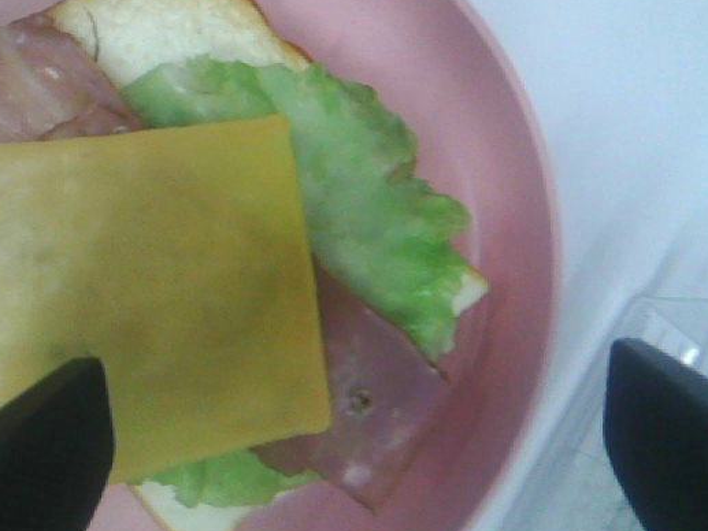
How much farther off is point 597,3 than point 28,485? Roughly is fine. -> approximately 14 cm
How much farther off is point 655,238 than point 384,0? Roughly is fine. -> approximately 7 cm
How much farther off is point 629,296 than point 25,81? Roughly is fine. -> approximately 10 cm
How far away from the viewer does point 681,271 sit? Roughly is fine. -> approximately 26 cm
